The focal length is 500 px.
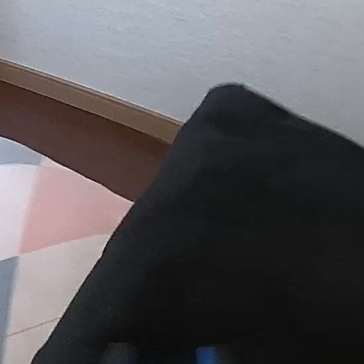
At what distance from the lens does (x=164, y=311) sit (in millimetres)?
190

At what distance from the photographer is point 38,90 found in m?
1.47

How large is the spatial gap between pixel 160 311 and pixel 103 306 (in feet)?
0.07

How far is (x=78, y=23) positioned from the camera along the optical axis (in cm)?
128.6

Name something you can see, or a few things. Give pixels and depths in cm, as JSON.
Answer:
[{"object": "black garment", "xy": [314, 264], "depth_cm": 21.7}, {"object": "brown floor", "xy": [48, 124], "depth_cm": 139.6}]

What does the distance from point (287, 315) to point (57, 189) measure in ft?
0.93

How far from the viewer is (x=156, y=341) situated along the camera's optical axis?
181 millimetres

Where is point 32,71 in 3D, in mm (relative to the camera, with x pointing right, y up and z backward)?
(-454, 348, -1443)

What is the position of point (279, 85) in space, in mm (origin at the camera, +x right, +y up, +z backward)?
(239, 241, -1189)

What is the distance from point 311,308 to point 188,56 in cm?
110.1

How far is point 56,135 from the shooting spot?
137.2cm

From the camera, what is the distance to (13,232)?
1.213ft

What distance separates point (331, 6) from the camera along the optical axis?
3.334 feet

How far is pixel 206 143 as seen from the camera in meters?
0.27

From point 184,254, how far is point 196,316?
0.03m
